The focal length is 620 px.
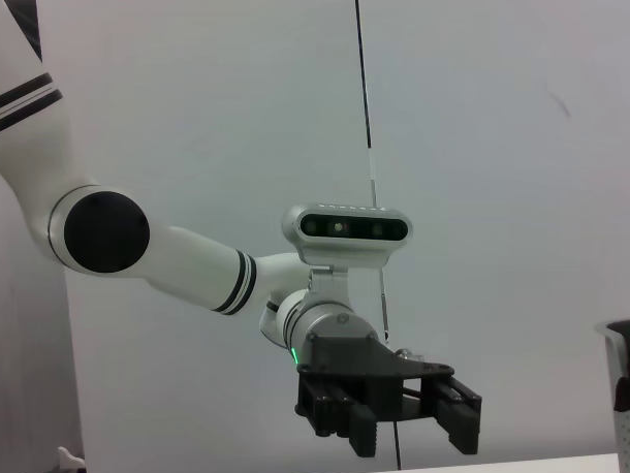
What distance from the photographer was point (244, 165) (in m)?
0.783

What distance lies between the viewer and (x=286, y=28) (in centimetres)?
78.1

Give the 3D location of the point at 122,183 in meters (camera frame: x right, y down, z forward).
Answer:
(-0.243, -0.067, 0.799)

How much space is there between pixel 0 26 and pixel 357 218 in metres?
0.269

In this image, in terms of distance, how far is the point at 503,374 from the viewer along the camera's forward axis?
2.478 feet

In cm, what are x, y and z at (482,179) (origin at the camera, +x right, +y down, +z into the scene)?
(20.3, -6.9, 75.7)

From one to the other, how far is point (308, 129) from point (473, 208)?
0.224m

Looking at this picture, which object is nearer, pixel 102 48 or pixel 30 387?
pixel 102 48

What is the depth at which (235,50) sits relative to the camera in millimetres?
787

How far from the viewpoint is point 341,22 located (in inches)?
30.49

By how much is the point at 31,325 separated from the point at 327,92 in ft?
5.078

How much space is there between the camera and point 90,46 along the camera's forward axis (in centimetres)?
80.4

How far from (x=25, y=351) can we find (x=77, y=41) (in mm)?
1430

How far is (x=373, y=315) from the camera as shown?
764 millimetres

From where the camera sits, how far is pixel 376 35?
2.526 feet

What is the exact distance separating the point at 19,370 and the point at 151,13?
1536mm

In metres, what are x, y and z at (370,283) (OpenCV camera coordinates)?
(0.068, 0.058, 0.765)

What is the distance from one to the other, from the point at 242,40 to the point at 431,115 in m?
0.252

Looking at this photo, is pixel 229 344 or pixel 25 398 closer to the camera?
pixel 229 344

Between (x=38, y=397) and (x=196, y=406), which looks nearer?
(x=196, y=406)

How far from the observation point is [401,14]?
76.8 cm
